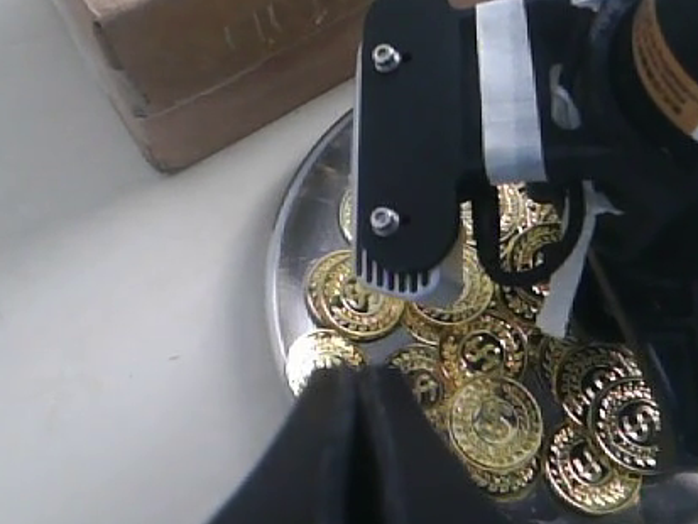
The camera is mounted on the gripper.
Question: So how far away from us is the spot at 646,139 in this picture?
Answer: 17 cm

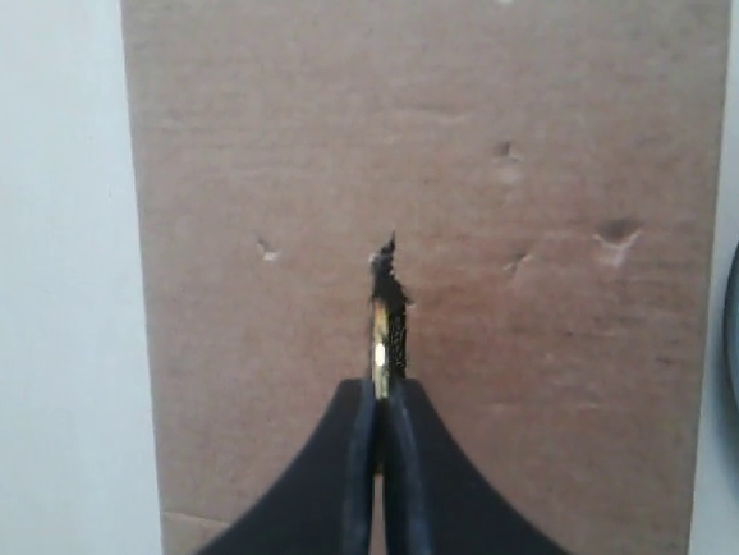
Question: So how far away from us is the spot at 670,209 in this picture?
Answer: 12 cm

